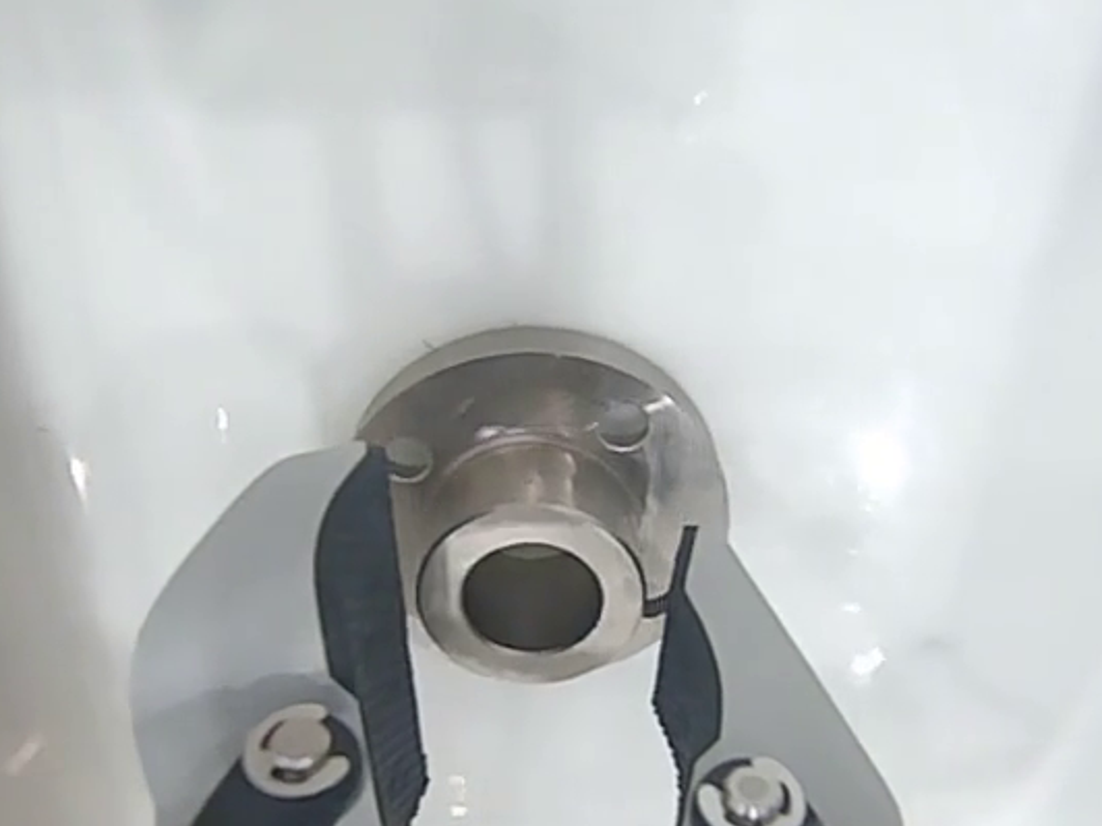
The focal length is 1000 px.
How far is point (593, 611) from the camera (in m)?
0.13
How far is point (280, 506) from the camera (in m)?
0.12
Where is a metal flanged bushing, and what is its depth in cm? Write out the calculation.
Position in the image: (525, 584)
Edge pixels: (505, 332), (601, 664)
Size in the image = √((601 - 505)² + (664 - 332)²) = 346 px
Physical size ≈ 4.6 cm
Depth = focal length · physical size / size in the image = 1000 · 4.6 / 346 = 13.3 cm
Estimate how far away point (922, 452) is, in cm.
14.3
